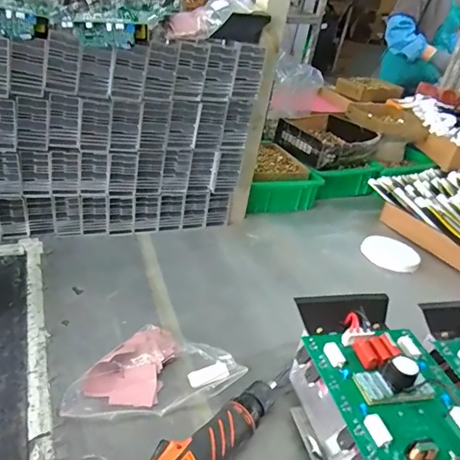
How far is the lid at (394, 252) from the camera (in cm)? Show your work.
Opposite edges: (360, 244), (419, 264)
Actual size ≈ 11.6 cm
Apparent size = √((419 − 360)² + (264 − 244)²) = 62 px
Focal length ≈ 430 px
Depth = focal length × actual size ÷ apparent size = 430 × 11.6 ÷ 62 = 80.5 cm
